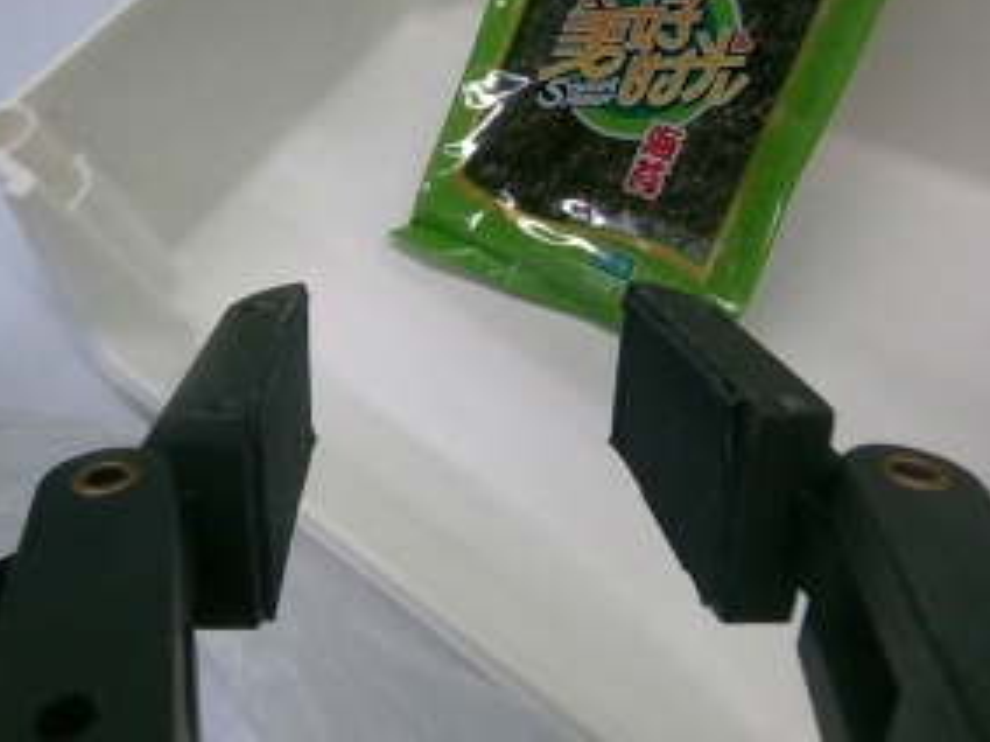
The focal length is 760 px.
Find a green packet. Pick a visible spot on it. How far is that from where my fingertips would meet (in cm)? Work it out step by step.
Where the fingertips would meet: pixel (482, 365), depth: about 11.2 cm
Green packet: pixel (676, 22), depth: about 21.1 cm
Ahead = object depth - fingertip depth = 21.1 - 11.2 = 9.9 cm
Right of the fingertips: about 6.2 cm
Down from the fingertips: about -8.9 cm
Distance = sqrt(ahead^2 + right^2 + down^2) = sqrt(9.9^2 + 6.2^2 + (-8.9)^2) = 14.7 cm
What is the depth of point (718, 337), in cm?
8.7
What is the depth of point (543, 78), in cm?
23.0
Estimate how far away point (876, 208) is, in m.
0.235
